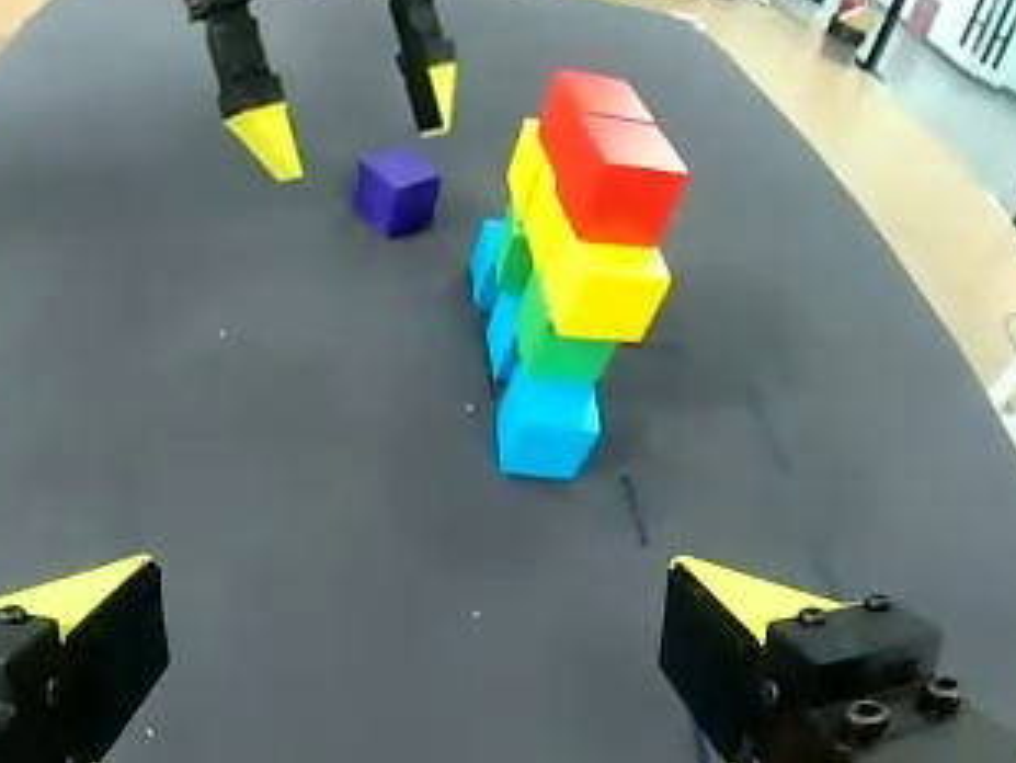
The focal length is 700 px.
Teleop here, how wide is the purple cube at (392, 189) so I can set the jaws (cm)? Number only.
4.3

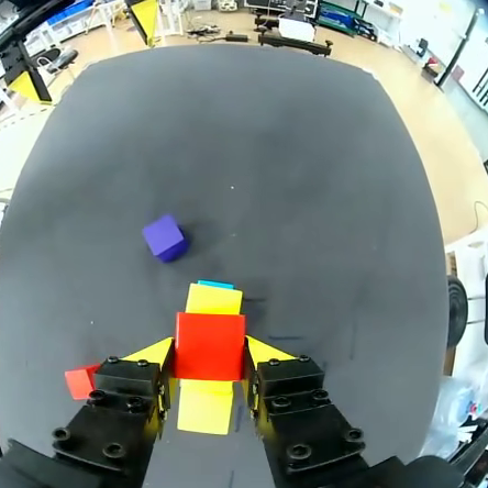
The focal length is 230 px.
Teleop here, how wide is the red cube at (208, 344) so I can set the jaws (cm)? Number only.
3.1

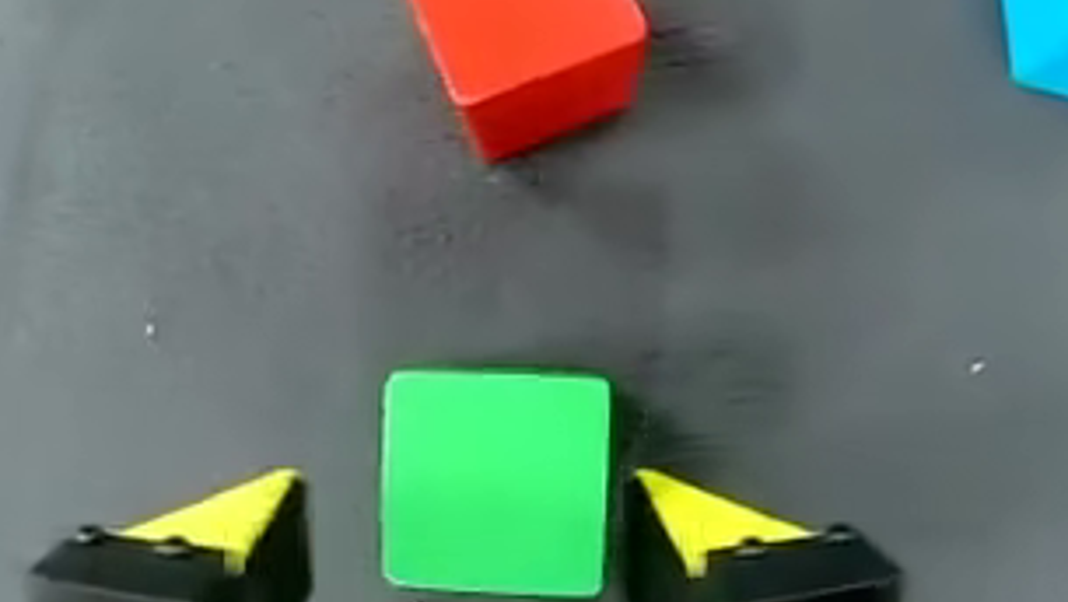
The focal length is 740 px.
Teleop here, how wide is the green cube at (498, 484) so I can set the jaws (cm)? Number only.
3.0

